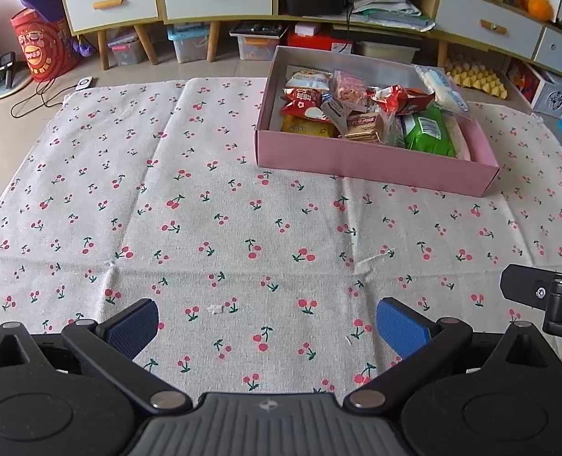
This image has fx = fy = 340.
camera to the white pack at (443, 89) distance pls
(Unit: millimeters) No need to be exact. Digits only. 348
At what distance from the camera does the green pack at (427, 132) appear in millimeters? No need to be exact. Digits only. 307
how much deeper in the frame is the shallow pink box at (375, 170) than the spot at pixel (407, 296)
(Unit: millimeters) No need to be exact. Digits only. 61
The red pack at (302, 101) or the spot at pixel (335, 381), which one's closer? spot at pixel (335, 381)
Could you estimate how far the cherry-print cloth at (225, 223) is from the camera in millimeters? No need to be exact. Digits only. 288
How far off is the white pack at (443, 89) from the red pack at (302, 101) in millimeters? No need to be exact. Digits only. 184
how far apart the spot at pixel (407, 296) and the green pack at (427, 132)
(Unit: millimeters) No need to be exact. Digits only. 166
